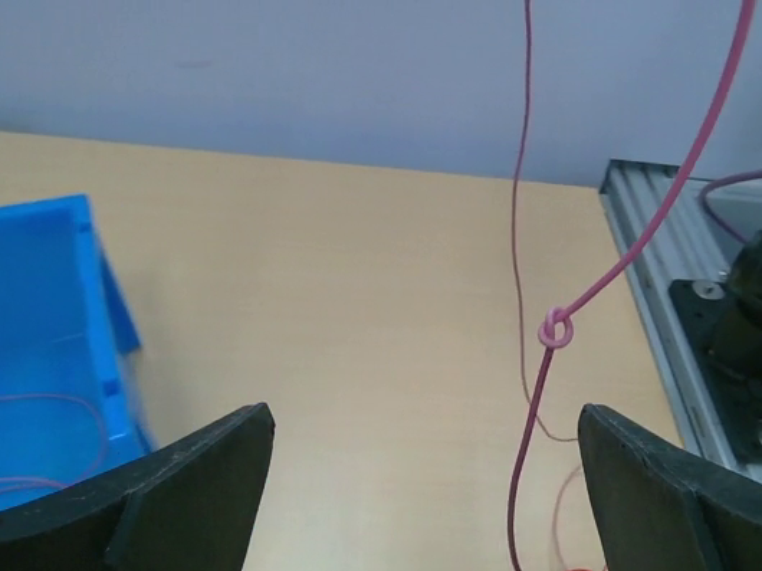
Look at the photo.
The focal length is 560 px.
How far to go forward till I'm level with the blue bin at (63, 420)?
[A] 0.122 m
[B] 0.345 m
[C] 0.244 m
[D] 0.172 m
Answer: A
Figure out whether the blue bin lies left or right of the hand.
[A] left
[B] right
Answer: A
